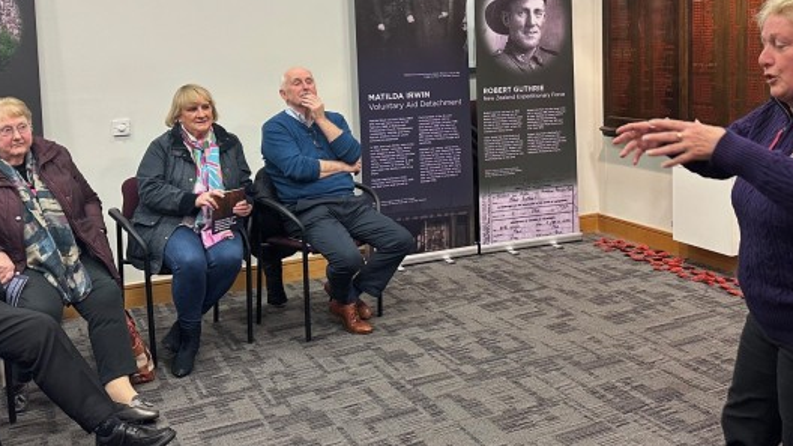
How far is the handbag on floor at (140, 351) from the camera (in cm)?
338.3
